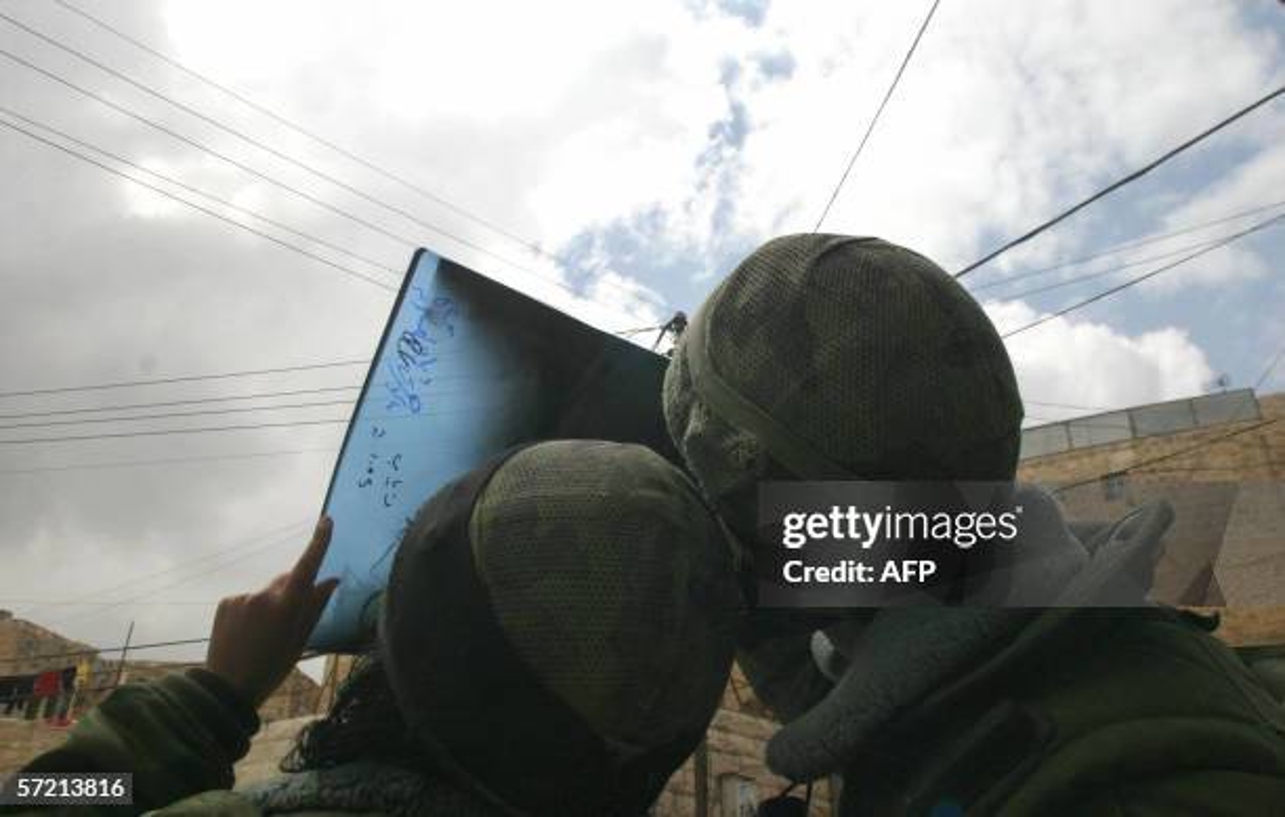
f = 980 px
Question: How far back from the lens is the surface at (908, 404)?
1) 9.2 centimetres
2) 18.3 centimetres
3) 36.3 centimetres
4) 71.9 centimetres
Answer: 4

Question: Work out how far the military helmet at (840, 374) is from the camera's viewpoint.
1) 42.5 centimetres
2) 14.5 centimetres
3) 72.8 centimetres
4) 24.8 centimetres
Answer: 3

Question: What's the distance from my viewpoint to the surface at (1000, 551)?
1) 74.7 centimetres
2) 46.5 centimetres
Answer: 1

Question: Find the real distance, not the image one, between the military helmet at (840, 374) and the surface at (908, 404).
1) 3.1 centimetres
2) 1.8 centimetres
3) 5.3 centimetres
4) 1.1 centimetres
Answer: 3

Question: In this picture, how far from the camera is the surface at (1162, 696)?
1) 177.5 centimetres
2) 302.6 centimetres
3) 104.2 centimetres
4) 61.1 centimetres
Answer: 4

